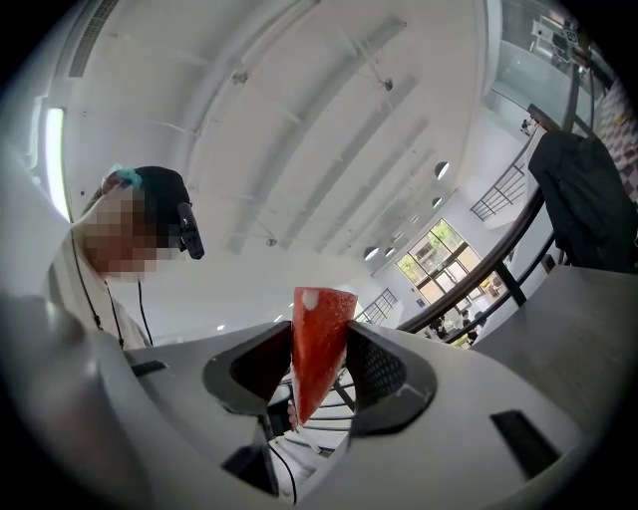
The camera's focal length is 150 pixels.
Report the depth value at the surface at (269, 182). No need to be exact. 2.4 m
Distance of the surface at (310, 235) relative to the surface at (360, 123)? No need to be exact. 3.1 m
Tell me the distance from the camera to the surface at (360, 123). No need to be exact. 2.4 m
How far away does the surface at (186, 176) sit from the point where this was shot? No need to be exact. 1.3 m
